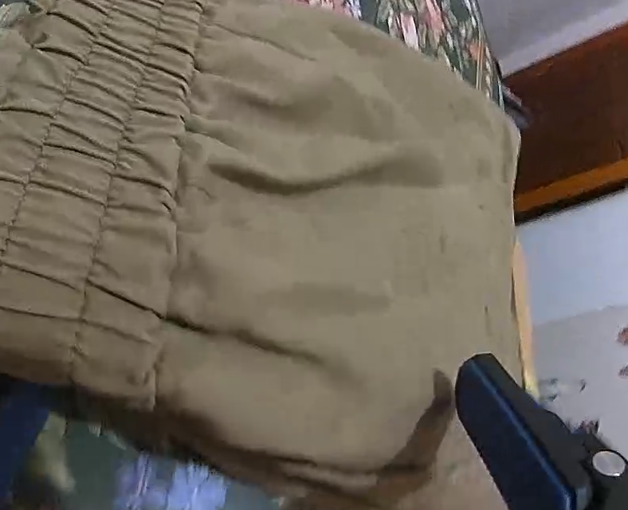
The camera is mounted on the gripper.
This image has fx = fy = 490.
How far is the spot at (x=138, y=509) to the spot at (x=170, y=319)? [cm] 4.6 centimetres
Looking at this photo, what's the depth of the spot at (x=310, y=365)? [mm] It's about 111 millimetres away.
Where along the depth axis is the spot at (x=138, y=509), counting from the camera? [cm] Its depth is about 9.4 centimetres.
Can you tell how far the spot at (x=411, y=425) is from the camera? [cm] Depth: 12.4 centimetres.
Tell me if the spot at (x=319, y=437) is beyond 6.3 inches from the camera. Nope
